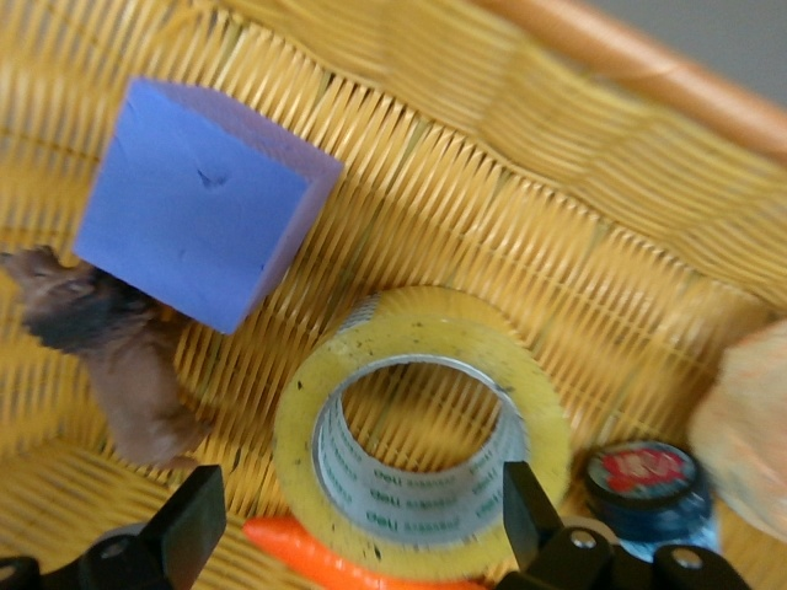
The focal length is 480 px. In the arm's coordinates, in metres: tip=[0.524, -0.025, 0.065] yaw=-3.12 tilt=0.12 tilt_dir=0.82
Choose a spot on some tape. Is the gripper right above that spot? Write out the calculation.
Tape: at (421, 435)
Spot straight below the gripper: (381, 404)
Gap right in the picture ≈ 0.018 m
Gap up in the picture ≈ -0.016 m
Picture right, in the arm's axes = (cos(yaw), sin(yaw)) = (cos(-3.12), sin(-3.12)) = (-1.000, -0.022)
Picture up, in the arm's axes = (-sin(yaw), cos(yaw)) = (0.022, -1.000)
Move = gap right × picture right + gap up × picture up = 0.018 × (-1.000, -0.022) + (-0.016) × (0.022, -1.000) = (-0.018, 0.016) m
New position = tip + move = (0.524, -0.025) + (-0.018, 0.016) = (0.506, -0.009) m
Length of the move = √((-0.018)² + 0.016²) = 0.024 m
Lined up (within 0.02 m)? 0.024 ≥ 0.02, so no
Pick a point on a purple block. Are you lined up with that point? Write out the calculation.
Purple block: at (203, 203)
Spot straight below the gripper: (381, 404)
Gap right in the picture ≈ -0.046 m
Gap up in the picture ≈ 0.091 m
Picture right, in the arm's axes = (cos(yaw), sin(yaw)) = (cos(-3.12), sin(-3.12)) = (-1.000, -0.022)
Picture up, in the arm's axes = (-sin(yaw), cos(yaw)) = (0.022, -1.000)
Move = gap right × picture right + gap up × picture up = -0.046 × (-1.000, -0.022) + 0.091 × (0.022, -1.000) = (0.048, -0.090) m
New position = tip + move = (0.524, -0.025) + (0.048, -0.090) = (0.572, -0.115) m
Length of the move = √(0.048² + (-0.090)²) = 0.102 m
Lined up (within 0.02 m)? 0.102 ≥ 0.02, so no
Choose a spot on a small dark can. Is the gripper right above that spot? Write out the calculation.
Small dark can: at (646, 486)
Spot straight below the gripper: (381, 404)
Gap right in the picture ≈ 0.109 m
Gap up in the picture ≈ -0.023 m
Picture right, in the arm's axes = (cos(yaw), sin(yaw)) = (cos(-3.12), sin(-3.12)) = (-1.000, -0.022)
Picture up, in the arm's axes = (-sin(yaw), cos(yaw)) = (0.022, -1.000)
Move = gap right × picture right + gap up × picture up = 0.109 × (-1.000, -0.022) + (-0.023) × (0.022, -1.000) = (-0.110, 0.021) m
New position = tip + move = (0.524, -0.025) + (-0.110, 0.021) = (0.414, -0.004) m
Length of the move = √((-0.110)² + 0.021²) = 0.112 m
Lined up (within 0.02 m)? 0.112 ≥ 0.02, so no
